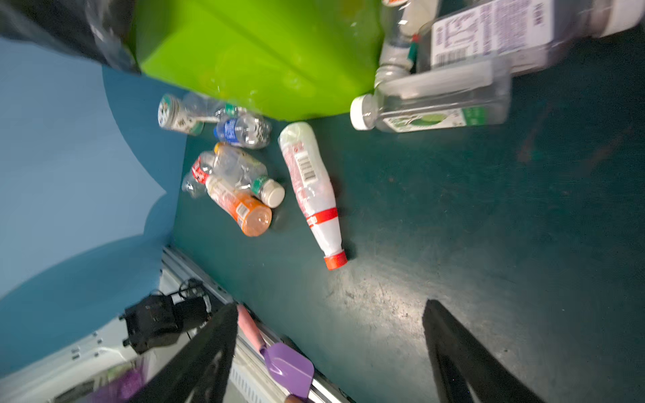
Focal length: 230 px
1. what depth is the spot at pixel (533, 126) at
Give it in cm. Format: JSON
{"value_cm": 22.0}
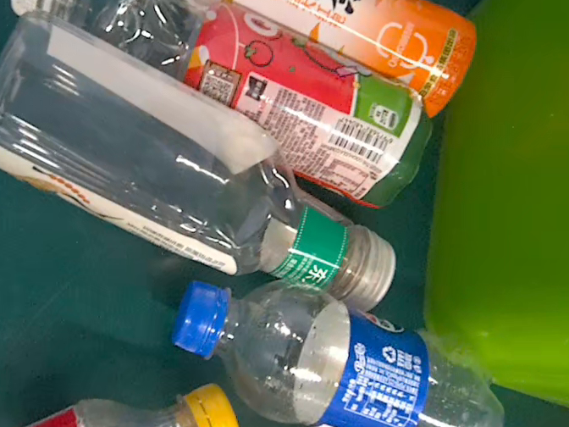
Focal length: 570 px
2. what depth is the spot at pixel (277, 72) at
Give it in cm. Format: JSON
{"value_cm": 26.6}
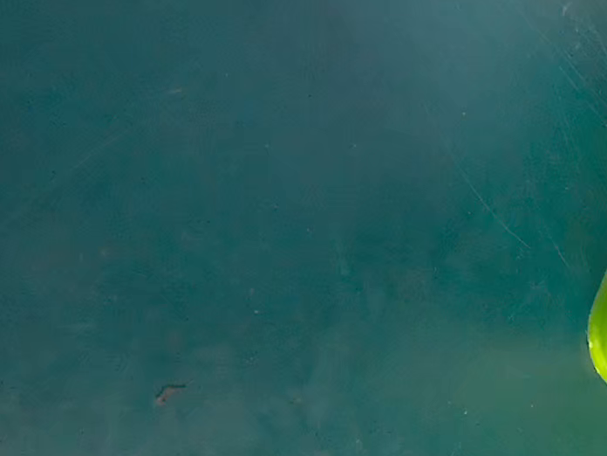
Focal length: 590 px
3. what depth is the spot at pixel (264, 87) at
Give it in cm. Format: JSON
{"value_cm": 24.5}
